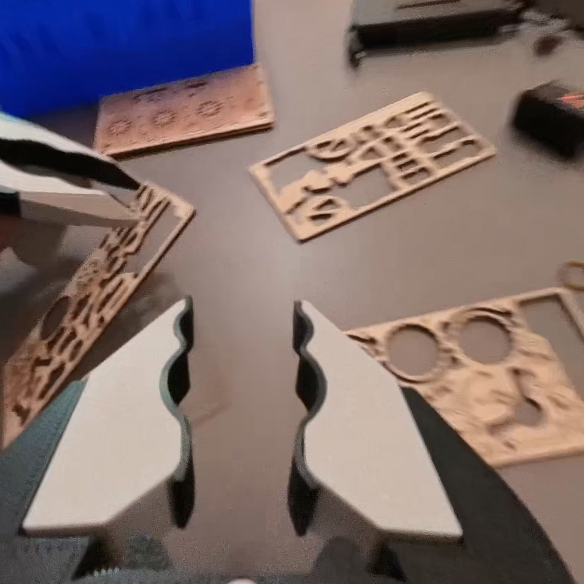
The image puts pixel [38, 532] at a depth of 5.3 centimeters.
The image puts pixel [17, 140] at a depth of 21.9 centimeters.
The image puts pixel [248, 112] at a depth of 37.0 centimeters.
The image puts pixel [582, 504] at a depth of 19.9 centimeters.
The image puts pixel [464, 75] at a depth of 38.6 centimeters.
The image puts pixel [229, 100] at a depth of 38.1 centimeters.
